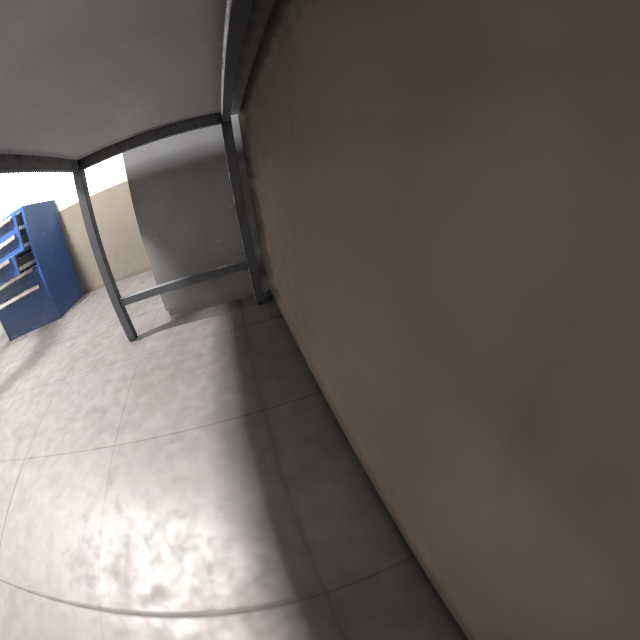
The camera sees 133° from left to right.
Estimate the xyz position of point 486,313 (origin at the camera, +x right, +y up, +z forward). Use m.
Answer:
(0.080, 0.003, 0.116)

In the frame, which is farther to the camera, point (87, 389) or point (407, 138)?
point (87, 389)

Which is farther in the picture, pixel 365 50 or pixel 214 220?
pixel 214 220

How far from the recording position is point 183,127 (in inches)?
26.14

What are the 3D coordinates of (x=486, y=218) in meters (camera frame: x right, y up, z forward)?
(0.073, 0.044, 0.100)

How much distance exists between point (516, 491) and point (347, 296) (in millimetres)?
240

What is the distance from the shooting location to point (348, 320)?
1.030ft

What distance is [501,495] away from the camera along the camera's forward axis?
0.118 metres

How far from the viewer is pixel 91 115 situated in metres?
0.335

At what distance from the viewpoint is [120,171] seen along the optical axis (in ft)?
4.781

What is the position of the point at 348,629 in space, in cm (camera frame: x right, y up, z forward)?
(3.7, -40.4, 19.4)

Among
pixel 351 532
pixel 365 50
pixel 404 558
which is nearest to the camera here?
pixel 365 50

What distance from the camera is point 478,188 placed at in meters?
0.097

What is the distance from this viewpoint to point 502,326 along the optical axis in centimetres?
10.8

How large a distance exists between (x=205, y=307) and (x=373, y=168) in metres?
1.044

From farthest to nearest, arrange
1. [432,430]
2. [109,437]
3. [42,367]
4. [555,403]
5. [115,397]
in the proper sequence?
[42,367], [115,397], [109,437], [432,430], [555,403]

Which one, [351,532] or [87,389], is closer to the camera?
[351,532]

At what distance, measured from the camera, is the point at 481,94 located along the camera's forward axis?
0.072 meters

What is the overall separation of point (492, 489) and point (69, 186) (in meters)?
2.616

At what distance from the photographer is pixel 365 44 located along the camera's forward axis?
0.378ft

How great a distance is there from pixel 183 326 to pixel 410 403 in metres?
0.966

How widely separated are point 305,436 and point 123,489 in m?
0.413

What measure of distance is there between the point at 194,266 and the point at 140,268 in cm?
127.7
